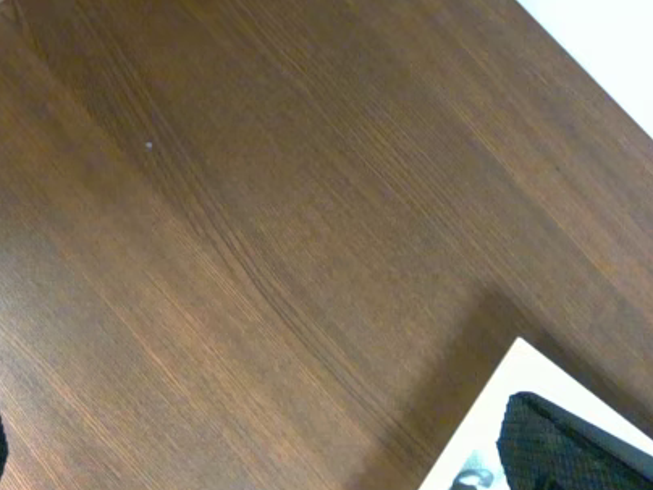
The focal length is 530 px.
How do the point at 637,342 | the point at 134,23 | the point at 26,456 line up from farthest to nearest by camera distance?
the point at 637,342, the point at 134,23, the point at 26,456

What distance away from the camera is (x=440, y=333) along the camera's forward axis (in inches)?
19.97

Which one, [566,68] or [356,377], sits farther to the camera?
[566,68]

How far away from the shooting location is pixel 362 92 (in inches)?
20.95

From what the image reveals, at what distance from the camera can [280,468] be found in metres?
0.457

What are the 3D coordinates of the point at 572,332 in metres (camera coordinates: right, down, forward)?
(0.233, 0.083, 0.536)

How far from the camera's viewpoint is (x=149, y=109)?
48.4 centimetres

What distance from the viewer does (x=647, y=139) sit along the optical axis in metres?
0.591

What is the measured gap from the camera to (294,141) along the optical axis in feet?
1.669

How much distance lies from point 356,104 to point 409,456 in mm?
335

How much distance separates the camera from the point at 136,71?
48.7 cm

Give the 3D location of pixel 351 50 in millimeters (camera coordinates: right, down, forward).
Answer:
(24, -197, 537)

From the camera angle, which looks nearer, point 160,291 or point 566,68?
point 160,291

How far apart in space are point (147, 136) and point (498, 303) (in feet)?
1.212

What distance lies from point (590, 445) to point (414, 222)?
0.448 m

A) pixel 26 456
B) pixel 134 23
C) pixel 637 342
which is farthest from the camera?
pixel 637 342

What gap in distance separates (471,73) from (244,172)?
25.9cm

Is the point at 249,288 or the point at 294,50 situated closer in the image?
the point at 249,288

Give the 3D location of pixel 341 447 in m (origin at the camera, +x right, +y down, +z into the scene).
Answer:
(0.012, 0.178, 0.471)

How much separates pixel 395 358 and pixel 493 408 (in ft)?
0.296

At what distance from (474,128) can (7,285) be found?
1.546 feet

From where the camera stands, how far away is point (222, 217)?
0.482 meters

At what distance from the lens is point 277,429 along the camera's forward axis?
1.513 ft
